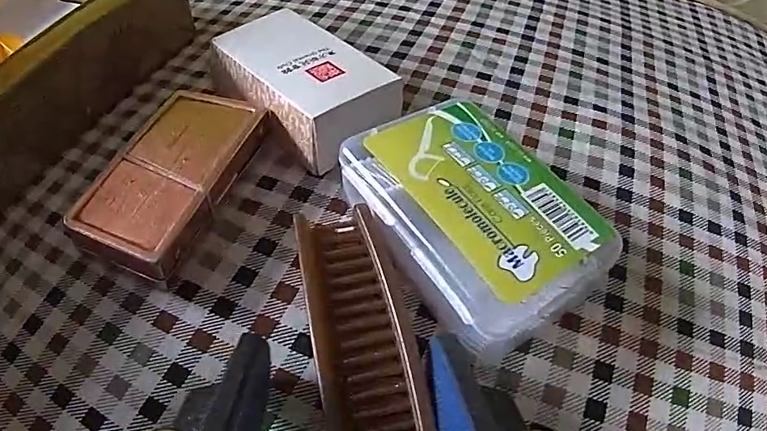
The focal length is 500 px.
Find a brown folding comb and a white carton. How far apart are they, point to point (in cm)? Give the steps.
Brown folding comb: pixel (377, 404), depth ~ 10.7 cm
White carton: pixel (323, 90), depth ~ 16.4 cm
Offset across the image ~ 8.6 cm
Depth offset = 16.4 - 10.7 = 5.7 cm
Total distance = sqrt(offset across the image**2 + depth offset**2) = sqrt(8.6**2 + 5.7**2) = 10.3 cm
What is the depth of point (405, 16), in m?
0.249
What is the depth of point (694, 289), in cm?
13.6
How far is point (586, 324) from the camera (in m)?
0.132
